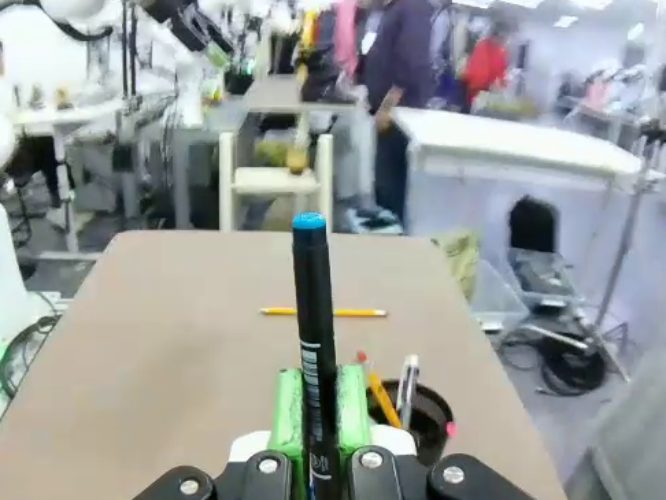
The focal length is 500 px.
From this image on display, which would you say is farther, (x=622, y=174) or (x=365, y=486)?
(x=622, y=174)

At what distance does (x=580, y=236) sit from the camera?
11.558 feet

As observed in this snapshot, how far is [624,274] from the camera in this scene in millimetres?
2987

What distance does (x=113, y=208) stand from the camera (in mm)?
3032

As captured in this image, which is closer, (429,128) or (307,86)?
(429,128)

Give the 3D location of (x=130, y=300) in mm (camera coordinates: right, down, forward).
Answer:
(-290, 70, 672)

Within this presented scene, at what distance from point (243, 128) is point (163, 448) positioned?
2.26 meters

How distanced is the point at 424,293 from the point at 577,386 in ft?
5.07

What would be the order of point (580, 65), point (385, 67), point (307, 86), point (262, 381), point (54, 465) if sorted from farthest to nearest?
point (580, 65) → point (385, 67) → point (307, 86) → point (262, 381) → point (54, 465)

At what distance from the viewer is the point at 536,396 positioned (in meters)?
1.84

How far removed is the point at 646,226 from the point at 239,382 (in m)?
4.43

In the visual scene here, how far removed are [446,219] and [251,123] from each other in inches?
60.76

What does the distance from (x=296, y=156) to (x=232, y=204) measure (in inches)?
12.36

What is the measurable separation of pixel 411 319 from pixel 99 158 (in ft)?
8.83

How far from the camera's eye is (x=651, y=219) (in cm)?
399.6

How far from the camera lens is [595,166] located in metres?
1.85

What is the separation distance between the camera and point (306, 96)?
2.20 m

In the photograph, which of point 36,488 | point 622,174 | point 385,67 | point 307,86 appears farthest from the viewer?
point 385,67

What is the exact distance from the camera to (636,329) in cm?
234.7

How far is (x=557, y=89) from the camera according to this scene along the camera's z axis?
543.7 centimetres

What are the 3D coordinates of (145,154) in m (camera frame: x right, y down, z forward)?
(-0.930, -0.492, 2.343)

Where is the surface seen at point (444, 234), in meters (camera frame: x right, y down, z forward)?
(0.552, -0.078, 2.418)

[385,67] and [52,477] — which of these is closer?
[52,477]
